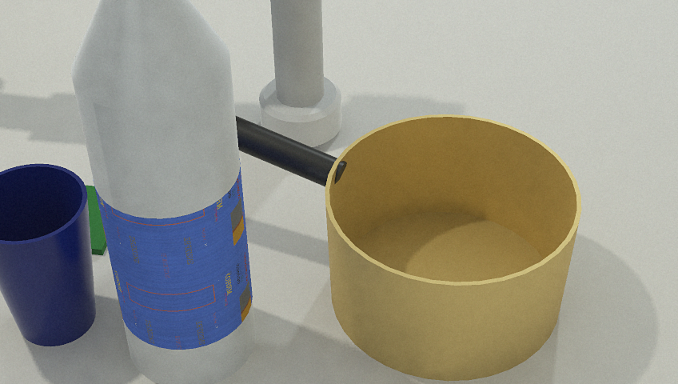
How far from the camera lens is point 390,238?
84.0 centimetres

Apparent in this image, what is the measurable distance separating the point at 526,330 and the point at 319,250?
0.594 ft

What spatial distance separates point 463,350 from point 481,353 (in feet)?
0.044

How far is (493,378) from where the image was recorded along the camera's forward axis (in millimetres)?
745

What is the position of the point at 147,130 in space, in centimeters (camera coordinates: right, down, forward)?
(-10.2, -3.3, 59.5)

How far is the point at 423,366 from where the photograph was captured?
73.7cm

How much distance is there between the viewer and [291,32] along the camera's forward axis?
0.863 m

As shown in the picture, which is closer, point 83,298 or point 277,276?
point 83,298

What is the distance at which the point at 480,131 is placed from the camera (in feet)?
2.643

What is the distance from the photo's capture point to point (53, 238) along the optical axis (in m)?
0.695

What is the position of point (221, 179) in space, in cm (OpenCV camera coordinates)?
(-6.8, -0.7, 64.3)

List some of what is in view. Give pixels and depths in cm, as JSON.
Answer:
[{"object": "pot", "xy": [440, 230], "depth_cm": 84.6}]

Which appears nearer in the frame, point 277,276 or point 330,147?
point 277,276

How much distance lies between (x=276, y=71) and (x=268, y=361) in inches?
10.09

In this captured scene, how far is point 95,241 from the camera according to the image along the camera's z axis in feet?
2.752

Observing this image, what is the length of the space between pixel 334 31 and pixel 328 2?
5.3 cm

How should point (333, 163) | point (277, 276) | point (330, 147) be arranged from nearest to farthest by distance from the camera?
1. point (333, 163)
2. point (277, 276)
3. point (330, 147)

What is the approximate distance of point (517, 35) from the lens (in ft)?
3.438
